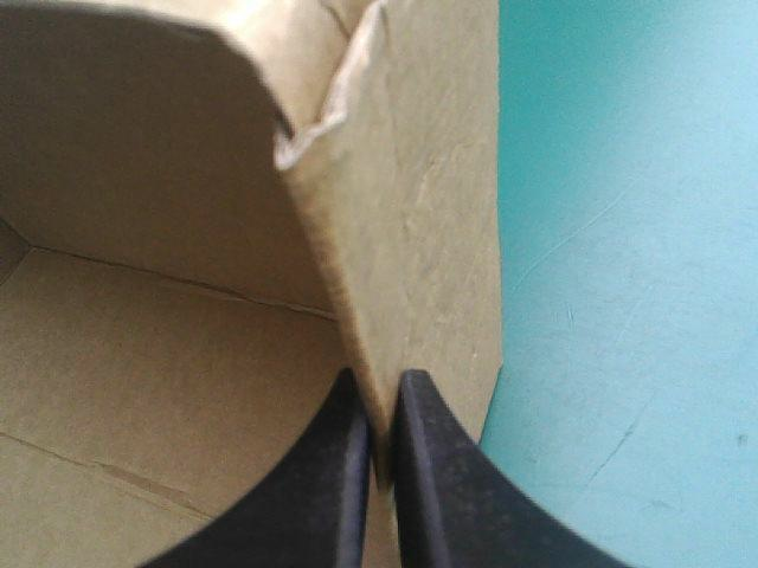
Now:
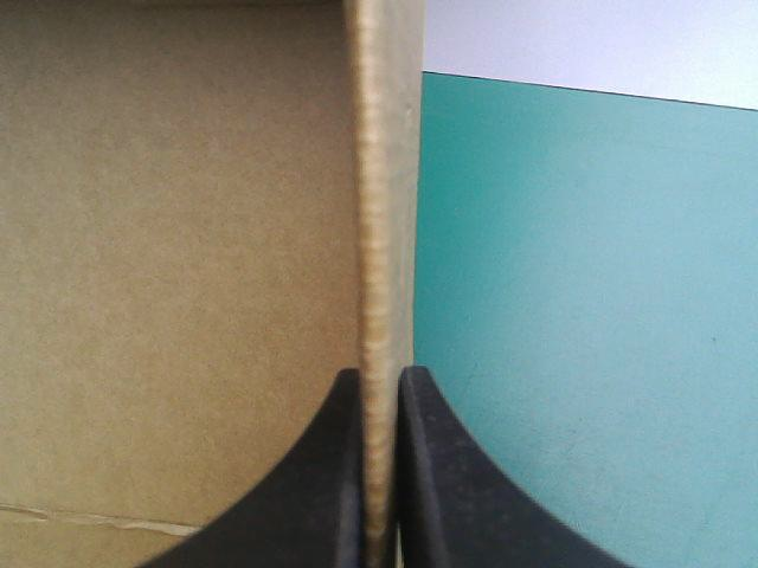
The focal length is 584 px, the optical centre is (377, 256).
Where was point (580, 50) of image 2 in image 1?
out of view
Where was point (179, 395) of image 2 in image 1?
out of view
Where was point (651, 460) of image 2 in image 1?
[702, 243]
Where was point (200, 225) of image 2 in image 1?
out of view
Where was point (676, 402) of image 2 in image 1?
[749, 178]
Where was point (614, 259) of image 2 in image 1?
[678, 30]
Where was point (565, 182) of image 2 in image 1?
out of view
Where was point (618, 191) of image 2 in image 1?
out of view
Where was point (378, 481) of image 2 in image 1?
moved
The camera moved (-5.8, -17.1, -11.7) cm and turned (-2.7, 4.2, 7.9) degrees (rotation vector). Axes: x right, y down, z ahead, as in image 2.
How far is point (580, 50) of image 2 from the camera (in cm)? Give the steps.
Match in image 1: out of view, so can't triangulate
Estimated depth ~ 58.6 cm
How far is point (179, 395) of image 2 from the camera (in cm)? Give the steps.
Match in image 1: out of view, so can't triangulate
Estimated depth ~ 19.0 cm
